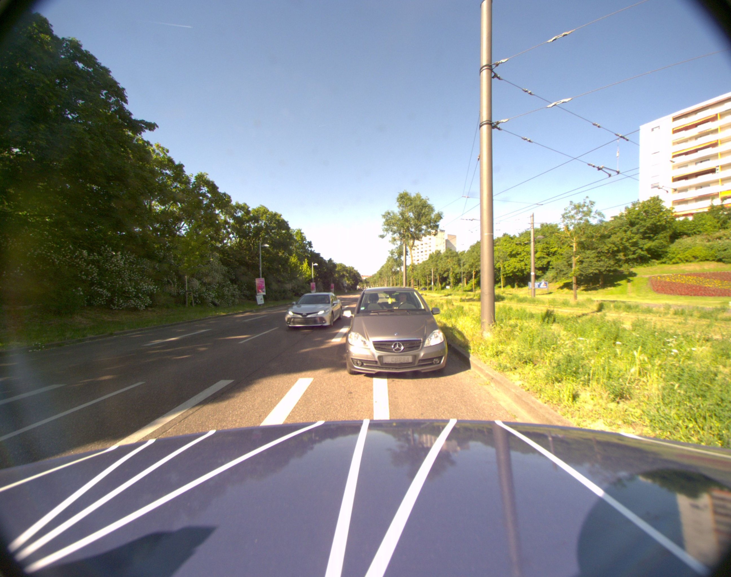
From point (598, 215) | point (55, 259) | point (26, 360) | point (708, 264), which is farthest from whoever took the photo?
point (708, 264)

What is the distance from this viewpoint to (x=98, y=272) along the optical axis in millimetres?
14119

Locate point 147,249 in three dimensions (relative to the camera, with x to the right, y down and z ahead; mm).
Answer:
(-16360, -3133, 19105)

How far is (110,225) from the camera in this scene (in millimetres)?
10634

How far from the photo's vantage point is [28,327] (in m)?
10.1

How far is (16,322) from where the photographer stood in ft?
33.2

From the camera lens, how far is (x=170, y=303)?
17.5 m

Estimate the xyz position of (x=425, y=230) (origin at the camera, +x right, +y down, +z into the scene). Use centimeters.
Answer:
(392, -404, 1703)

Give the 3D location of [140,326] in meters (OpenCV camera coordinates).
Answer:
(-10.82, 1.68, 12.28)

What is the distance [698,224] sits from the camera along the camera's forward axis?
36.5 m

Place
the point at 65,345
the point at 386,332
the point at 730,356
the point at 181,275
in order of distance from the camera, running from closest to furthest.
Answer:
1. the point at 386,332
2. the point at 730,356
3. the point at 65,345
4. the point at 181,275

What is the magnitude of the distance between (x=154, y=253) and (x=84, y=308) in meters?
6.55

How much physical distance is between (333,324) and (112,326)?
10.8 metres

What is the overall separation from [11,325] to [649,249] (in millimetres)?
58391

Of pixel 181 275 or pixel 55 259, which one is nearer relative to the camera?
pixel 55 259

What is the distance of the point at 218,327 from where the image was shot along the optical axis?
1271 centimetres

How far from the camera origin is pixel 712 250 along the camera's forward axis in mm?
31576

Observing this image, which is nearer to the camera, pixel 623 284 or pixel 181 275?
pixel 181 275

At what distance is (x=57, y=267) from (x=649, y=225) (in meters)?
57.3

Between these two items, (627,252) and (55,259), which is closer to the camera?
(55,259)

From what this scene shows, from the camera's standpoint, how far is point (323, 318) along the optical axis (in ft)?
32.5

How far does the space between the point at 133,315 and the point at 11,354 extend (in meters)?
7.74

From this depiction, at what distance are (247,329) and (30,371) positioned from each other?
5.95 meters
